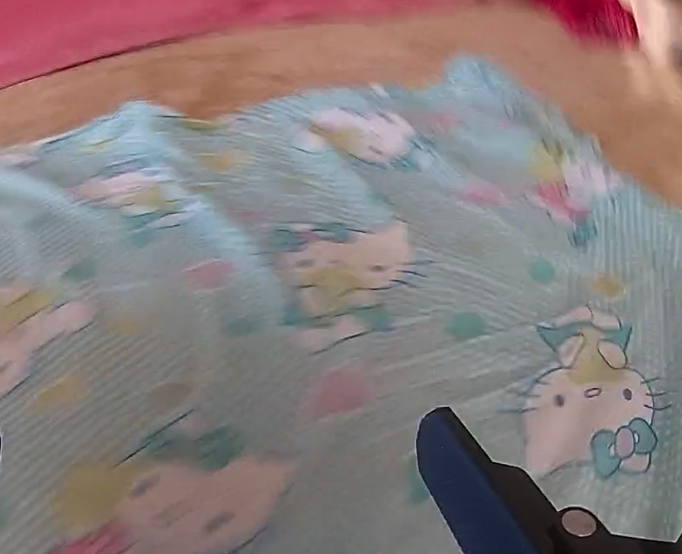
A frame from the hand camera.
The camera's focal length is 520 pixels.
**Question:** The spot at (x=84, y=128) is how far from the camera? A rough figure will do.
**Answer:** About 18 in.

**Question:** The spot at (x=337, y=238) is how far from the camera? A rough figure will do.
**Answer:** About 13 in.

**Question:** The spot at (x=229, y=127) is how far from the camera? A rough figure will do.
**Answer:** About 17 in.

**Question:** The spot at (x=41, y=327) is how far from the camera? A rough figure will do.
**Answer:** About 11 in.

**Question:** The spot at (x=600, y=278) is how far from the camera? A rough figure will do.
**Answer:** About 12 in.

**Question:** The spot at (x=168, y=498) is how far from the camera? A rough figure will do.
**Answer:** About 8 in.

